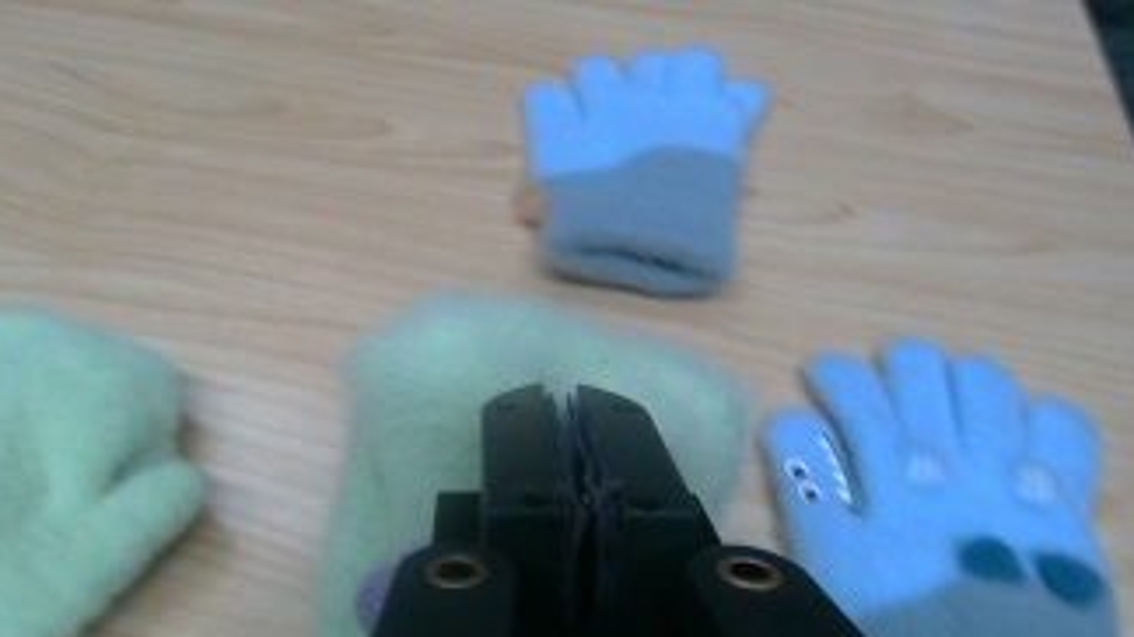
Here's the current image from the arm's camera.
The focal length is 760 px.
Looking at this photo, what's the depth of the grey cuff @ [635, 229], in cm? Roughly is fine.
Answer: approximately 22 cm
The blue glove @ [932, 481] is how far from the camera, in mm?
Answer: approximately 189 mm
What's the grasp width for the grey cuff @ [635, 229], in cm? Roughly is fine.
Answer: approximately 6 cm
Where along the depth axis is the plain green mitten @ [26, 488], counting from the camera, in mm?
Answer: approximately 170 mm
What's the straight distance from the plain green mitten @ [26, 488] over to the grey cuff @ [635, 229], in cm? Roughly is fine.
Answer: approximately 17 cm
